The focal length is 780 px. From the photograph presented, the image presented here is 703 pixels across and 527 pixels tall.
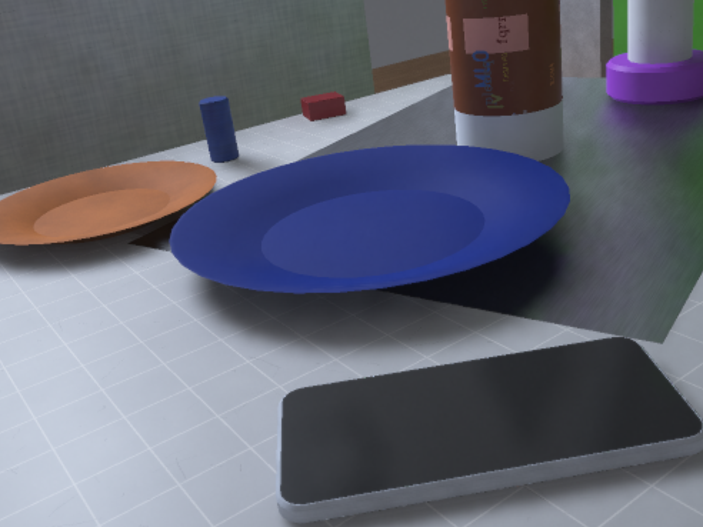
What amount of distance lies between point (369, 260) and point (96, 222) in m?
0.24

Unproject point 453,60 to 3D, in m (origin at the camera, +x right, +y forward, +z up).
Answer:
(0.080, 0.605, 0.159)

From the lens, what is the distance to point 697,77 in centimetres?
69.9

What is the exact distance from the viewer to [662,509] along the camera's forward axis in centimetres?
26.0

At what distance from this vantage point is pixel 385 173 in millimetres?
595

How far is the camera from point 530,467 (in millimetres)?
277

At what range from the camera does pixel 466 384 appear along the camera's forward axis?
0.33 meters

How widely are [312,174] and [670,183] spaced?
26.1 cm

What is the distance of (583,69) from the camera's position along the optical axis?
250.9 cm

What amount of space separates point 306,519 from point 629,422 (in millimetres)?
124

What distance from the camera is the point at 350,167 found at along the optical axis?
60.4cm

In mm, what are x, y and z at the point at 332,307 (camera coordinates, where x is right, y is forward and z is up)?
(-10, 427, -24)

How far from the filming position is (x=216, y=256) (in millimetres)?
478

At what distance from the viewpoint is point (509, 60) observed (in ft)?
1.88

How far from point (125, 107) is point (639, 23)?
1.918 feet

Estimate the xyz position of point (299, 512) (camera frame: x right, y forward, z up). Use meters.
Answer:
(-0.018, 0.276, -0.086)
